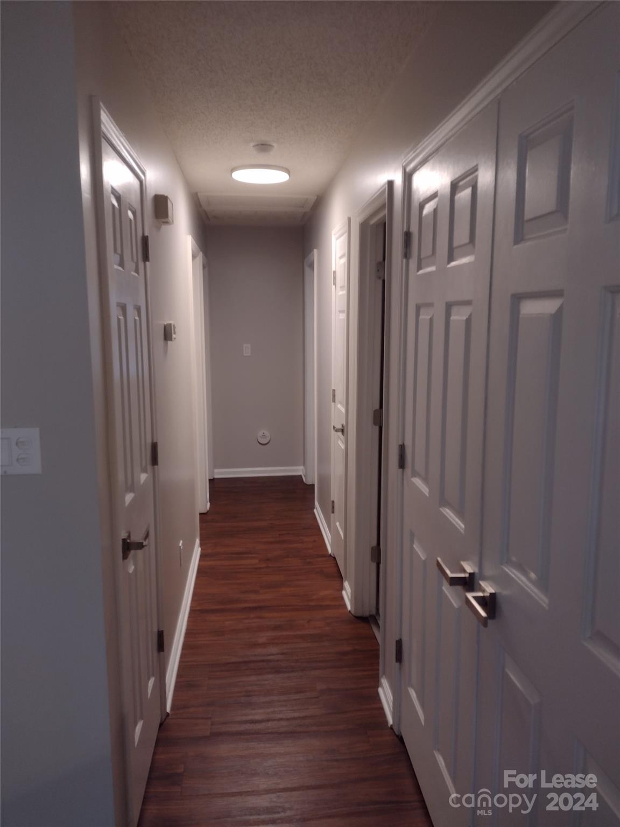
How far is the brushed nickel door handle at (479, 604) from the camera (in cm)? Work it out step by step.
Endpoints: (472, 590), (494, 619)
Physical span ~ 8.3 cm
Span in pixels = sqrt((494 - 472)**2 + (619 - 590)**2) = 36 px
Focal length ~ 640 px
Distance from the camera = focal length * physical span / span in pixels = 640 * 8.3 / 36 = 147.6 cm
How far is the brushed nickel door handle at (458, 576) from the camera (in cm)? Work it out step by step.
Endpoints: (436, 565), (475, 573)
Physical span ~ 10.5 cm
Span in pixels = sqrt((475 - 436)**2 + (573 - 565)**2) = 40 px
Distance from the camera = focal length * physical span / span in pixels = 640 * 10.5 / 40 = 168.0 cm
